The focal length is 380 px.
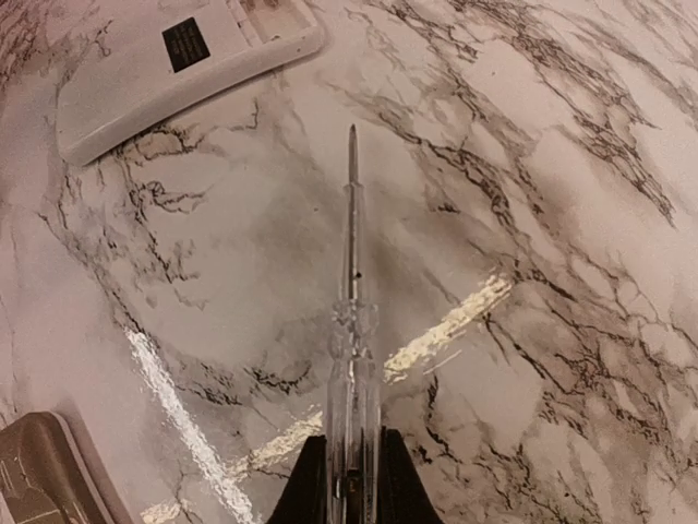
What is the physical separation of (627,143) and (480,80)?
0.260 feet

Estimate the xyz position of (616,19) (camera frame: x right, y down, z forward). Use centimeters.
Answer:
(18.3, -15.9, 16.7)

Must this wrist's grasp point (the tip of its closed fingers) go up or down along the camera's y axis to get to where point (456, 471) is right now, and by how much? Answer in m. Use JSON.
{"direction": "down", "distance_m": 0.018}

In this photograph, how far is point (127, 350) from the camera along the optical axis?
0.121 metres

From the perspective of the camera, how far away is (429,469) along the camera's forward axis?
0.106 m

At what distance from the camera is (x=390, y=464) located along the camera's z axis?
2.94 inches

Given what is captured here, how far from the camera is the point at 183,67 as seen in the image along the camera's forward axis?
0.449 feet

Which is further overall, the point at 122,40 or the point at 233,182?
the point at 122,40

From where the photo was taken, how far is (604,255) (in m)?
0.123

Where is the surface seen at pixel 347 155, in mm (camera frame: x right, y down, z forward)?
(3, -39, 139)

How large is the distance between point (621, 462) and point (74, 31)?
0.385 meters

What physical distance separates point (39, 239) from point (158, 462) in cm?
11.4

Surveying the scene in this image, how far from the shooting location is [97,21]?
0.602ft

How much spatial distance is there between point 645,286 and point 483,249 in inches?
2.98

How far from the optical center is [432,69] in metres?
0.151

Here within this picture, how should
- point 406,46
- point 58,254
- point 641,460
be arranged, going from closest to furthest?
point 641,460 → point 58,254 → point 406,46

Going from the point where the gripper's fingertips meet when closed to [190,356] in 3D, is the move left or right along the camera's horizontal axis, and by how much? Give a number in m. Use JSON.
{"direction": "left", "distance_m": 0.054}

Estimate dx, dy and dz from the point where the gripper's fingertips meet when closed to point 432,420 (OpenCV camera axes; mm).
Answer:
(27, 0, 17)

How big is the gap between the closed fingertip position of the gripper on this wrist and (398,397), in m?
0.027

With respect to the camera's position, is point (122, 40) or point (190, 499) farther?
point (122, 40)

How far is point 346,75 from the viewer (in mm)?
151

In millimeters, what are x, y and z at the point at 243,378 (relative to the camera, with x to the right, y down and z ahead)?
(-32, 39, 117)

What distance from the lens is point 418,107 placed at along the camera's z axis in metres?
0.145

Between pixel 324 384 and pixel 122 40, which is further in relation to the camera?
pixel 122 40

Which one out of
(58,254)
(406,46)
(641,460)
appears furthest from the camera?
(406,46)

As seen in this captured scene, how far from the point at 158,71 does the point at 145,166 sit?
0.043 m

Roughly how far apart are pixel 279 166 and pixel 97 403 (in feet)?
0.380
